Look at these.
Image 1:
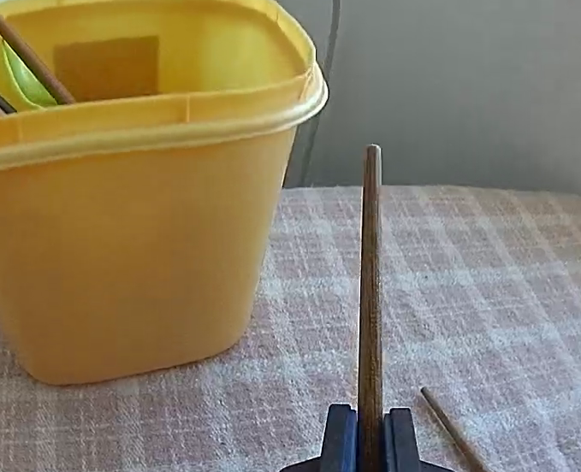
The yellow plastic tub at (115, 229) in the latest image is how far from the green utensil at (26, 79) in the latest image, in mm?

92 mm

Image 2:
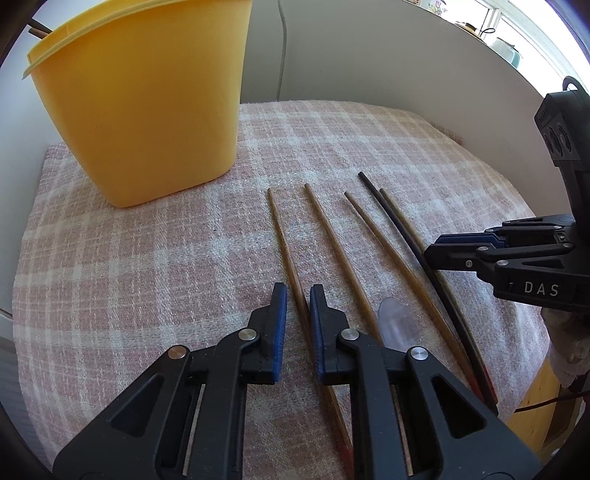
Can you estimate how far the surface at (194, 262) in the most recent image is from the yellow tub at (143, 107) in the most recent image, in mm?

93 mm

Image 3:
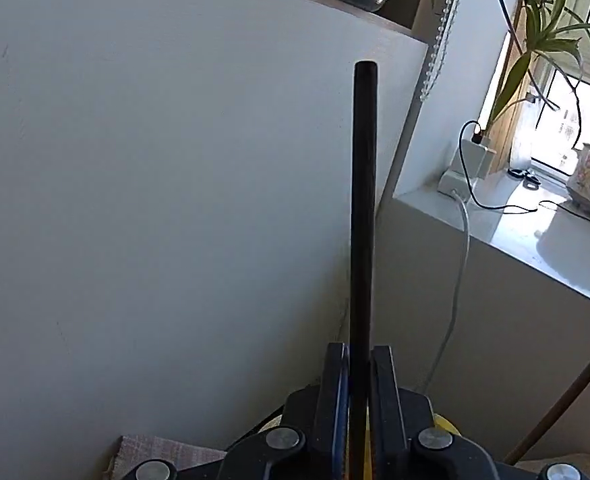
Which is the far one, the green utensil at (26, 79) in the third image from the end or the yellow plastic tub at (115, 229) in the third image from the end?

The green utensil

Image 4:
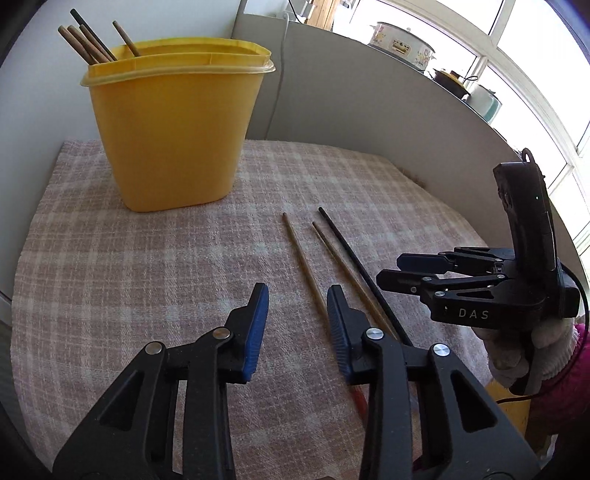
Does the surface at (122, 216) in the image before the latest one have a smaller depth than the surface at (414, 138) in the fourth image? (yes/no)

Yes

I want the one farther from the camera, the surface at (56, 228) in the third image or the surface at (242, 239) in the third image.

The surface at (242, 239) in the third image

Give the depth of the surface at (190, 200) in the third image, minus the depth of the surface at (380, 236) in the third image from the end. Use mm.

125 mm

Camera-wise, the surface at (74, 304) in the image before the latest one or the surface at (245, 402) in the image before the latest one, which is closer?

The surface at (74, 304) in the image before the latest one

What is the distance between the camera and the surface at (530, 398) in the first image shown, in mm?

243 mm

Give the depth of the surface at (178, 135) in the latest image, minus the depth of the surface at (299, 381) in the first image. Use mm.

-105 mm

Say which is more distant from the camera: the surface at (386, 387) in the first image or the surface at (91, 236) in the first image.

The surface at (386, 387) in the first image

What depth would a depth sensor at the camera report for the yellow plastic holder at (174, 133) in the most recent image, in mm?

127 mm

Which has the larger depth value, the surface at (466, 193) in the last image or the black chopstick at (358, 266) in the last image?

The surface at (466, 193) in the last image

